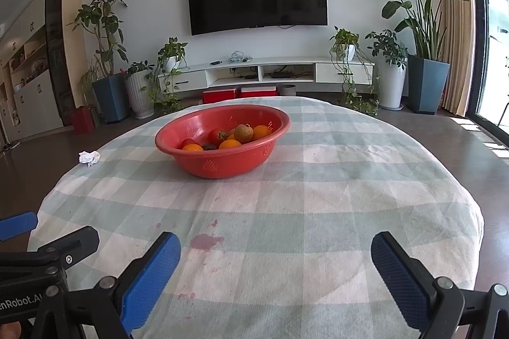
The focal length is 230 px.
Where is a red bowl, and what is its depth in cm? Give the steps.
Location: (222, 163)
Edges: (166, 153), (288, 128)
Apparent size = √((288 - 166)² + (153 - 128)²) = 125 px
Real size ≈ 15.3 cm
Distance from the camera = focal length · real size / apparent size = 230 · 15.3 / 125 = 28.2 cm
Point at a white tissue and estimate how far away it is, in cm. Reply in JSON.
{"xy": [85, 158], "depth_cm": 34.2}
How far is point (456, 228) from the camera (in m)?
0.19
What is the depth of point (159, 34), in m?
1.96
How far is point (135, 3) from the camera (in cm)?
175.4
